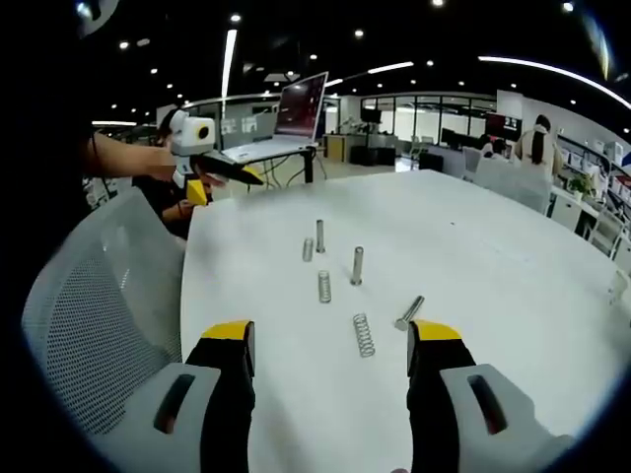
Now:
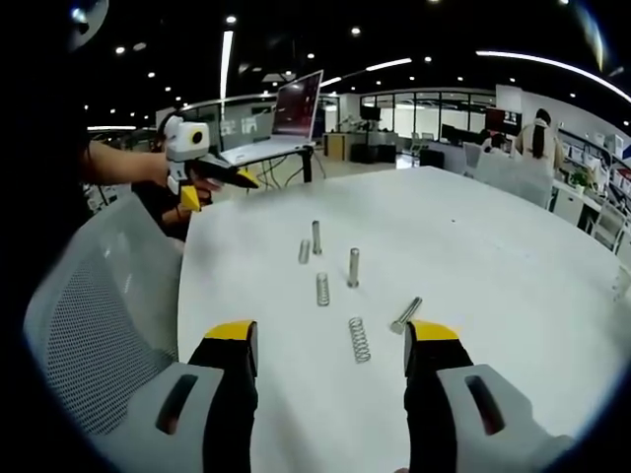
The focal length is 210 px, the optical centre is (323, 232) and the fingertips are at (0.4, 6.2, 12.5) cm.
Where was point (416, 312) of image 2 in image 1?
[418, 311]
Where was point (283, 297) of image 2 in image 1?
[287, 293]
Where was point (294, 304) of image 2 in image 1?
[297, 300]
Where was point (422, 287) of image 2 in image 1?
[423, 287]
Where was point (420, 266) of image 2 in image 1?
[421, 267]
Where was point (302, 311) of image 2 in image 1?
[303, 309]
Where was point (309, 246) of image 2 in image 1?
[312, 245]
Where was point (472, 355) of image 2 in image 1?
[474, 355]
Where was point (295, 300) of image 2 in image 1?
[298, 296]
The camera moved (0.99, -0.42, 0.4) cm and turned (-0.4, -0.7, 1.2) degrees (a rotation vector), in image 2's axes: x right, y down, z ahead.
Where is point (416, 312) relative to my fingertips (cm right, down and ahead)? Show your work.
In image 1: (418, 311)
Lens distortion: too large to triangulate
Estimated depth ≈ 23.2 cm
Right of the camera ≈ 11.7 cm
Down from the camera ≈ 10.2 cm
Offset = (right, down, depth) - fingertips = (11.7, 10.2, 23.2) - (0.4, 6.2, 12.5) = (11.3, 4.0, 10.7) cm
Would the fingertips close on that exact spot? no
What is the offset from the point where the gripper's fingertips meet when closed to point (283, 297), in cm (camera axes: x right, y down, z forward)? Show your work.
In image 1: (287, 293)
Lens distortion: small
Corrected for the turn = (287, 293) rotated by (0.4, 0.7, -1.2) degrees = (291, 292)
Shift in x = 291 - 283 = 8 px, too small to triangulate
Estimated depth ≈ 27.0 cm
Right of the camera ≈ -5.4 cm
Down from the camera ≈ 8.7 cm
Offset = (right, down, depth) - fingertips = (-5.4, 8.7, 27.0) - (0.4, 6.2, 12.5) = (-5.8, 2.5, 14.5) cm
Would the fingertips close on that exact spot? no
